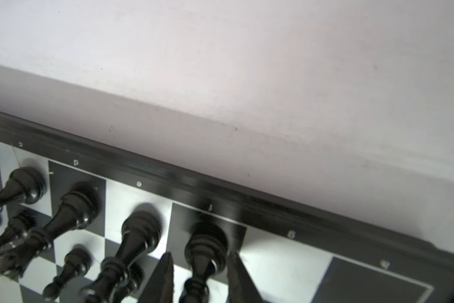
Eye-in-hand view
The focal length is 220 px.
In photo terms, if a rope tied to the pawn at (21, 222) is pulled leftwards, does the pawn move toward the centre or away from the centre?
Away from the centre.
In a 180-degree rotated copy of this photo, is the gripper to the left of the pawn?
Yes.
